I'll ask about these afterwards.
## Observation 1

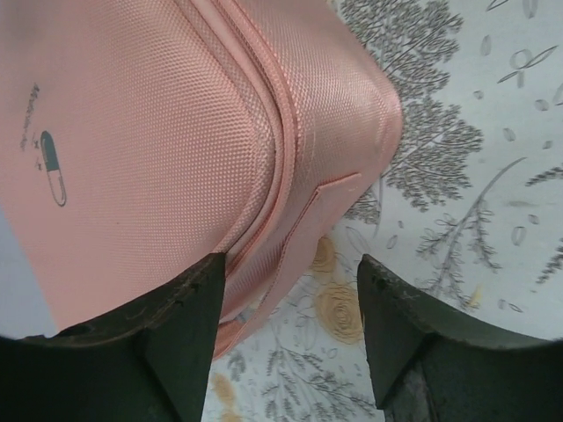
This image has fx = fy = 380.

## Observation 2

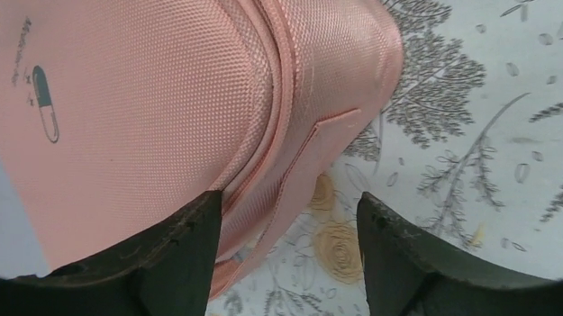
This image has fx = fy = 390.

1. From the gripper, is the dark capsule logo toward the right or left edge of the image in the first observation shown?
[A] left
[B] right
[A] left
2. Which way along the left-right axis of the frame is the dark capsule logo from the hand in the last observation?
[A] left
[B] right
[A] left
